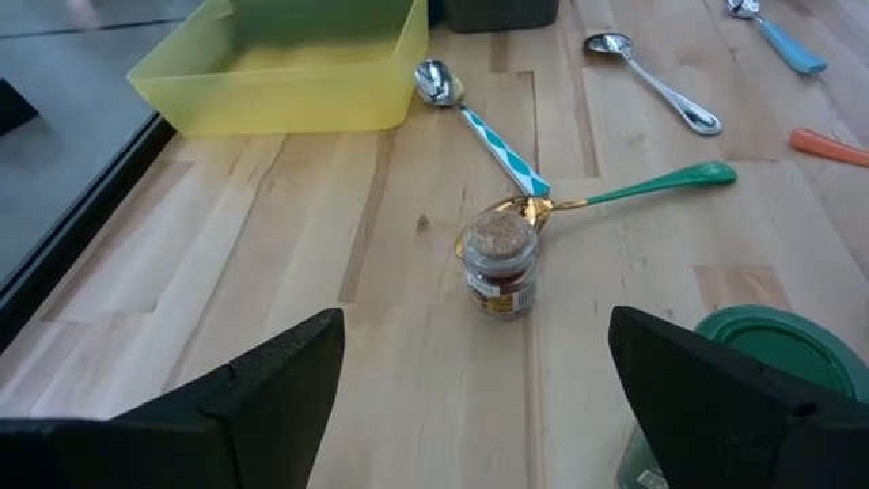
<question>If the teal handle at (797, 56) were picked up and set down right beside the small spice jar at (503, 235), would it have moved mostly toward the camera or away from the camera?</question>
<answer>toward the camera</answer>
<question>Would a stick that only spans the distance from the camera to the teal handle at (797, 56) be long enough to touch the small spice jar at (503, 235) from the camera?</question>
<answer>yes</answer>
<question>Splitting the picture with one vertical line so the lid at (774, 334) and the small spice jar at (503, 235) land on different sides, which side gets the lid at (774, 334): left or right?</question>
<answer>right</answer>
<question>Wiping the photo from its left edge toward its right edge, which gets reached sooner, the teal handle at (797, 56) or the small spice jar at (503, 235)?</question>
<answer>the small spice jar</answer>
